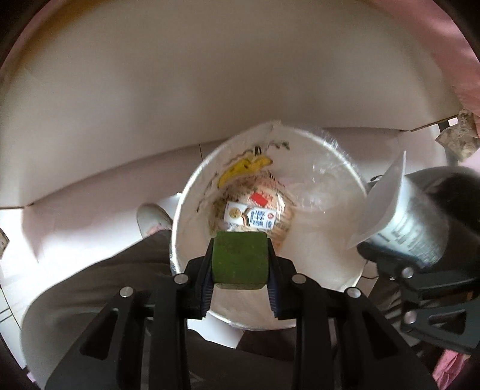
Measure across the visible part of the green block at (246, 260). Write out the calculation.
True span: about 2.8 cm
Endpoints: (211, 260), (268, 261)
Span in pixels = sqrt((268 - 211)^2 + (261 - 260)^2) = 57 px
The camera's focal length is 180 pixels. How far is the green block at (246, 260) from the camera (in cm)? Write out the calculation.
Distance from the camera = focal length * true span / span in pixels = 180 * 2.8 / 57 = 8.8 cm
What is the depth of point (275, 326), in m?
0.183
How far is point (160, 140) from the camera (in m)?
0.332
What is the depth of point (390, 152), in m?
0.515
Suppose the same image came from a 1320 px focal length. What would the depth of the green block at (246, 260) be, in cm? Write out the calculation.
Distance from the camera = focal length * true span / span in pixels = 1320 * 2.8 / 57 = 64.8 cm
